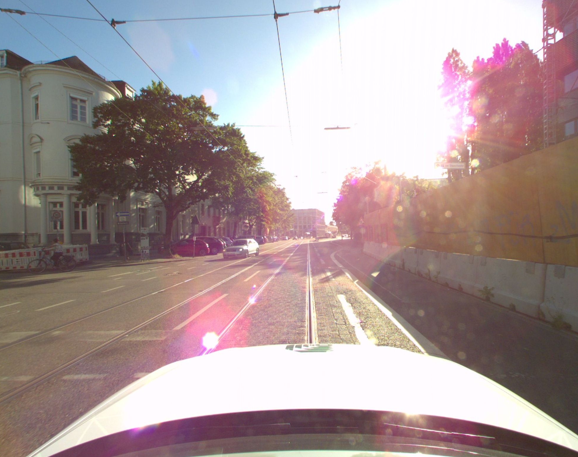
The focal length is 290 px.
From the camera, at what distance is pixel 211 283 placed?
9.44 meters

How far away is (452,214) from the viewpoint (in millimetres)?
8004

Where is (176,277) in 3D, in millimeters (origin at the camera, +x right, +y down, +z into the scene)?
(-4224, 1846, 11133)

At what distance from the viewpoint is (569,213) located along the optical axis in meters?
4.40

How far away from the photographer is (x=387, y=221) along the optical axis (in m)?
15.3

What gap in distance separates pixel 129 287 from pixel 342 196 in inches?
1864

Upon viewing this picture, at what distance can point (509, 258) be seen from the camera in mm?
5787

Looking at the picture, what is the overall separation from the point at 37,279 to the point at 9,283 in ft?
3.15

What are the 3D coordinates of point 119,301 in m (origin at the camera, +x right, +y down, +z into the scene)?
(-4.17, 1.78, 7.29)

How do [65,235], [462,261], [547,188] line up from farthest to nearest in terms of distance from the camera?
[65,235]
[462,261]
[547,188]

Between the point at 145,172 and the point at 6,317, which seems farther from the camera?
the point at 145,172

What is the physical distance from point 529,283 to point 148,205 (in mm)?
29141

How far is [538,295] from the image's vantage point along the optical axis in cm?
498

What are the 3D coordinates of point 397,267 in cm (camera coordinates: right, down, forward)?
(496, 177, 1266)

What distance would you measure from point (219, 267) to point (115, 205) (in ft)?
50.1

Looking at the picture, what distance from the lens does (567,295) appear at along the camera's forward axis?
4.40 metres

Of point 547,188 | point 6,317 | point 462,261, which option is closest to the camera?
point 547,188

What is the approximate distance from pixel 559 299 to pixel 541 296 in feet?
1.28

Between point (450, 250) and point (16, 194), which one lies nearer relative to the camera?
point (450, 250)

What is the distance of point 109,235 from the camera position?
22.8 meters

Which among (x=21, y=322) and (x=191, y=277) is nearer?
(x=21, y=322)

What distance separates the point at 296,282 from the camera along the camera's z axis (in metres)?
8.94

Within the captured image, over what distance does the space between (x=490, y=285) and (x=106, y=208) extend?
24960 millimetres
